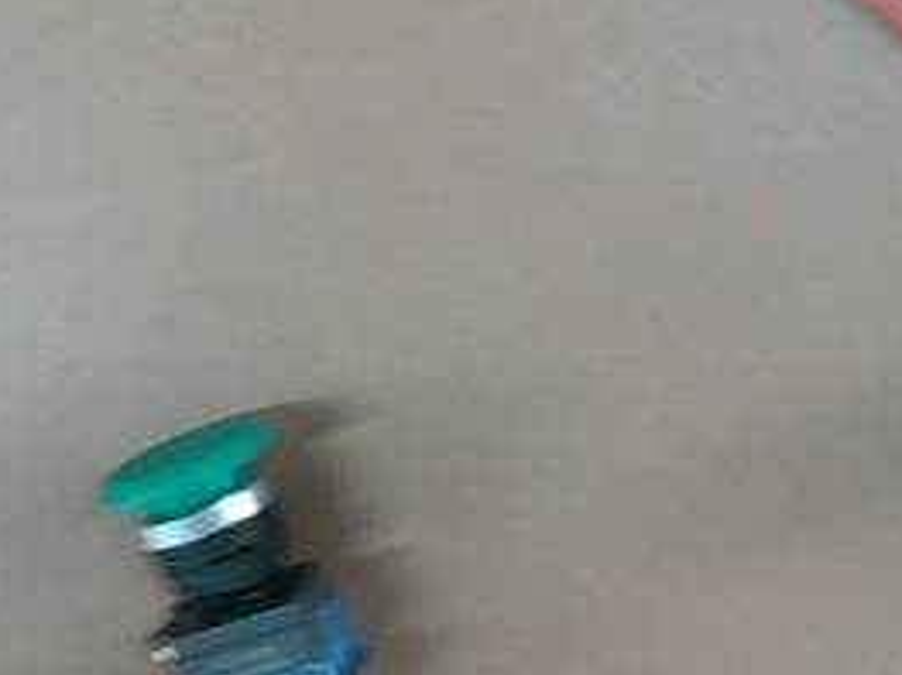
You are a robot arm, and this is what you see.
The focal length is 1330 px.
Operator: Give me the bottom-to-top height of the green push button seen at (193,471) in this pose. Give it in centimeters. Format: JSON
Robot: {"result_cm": 3.1}
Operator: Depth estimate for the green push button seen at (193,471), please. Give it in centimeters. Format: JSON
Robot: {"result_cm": 27.9}
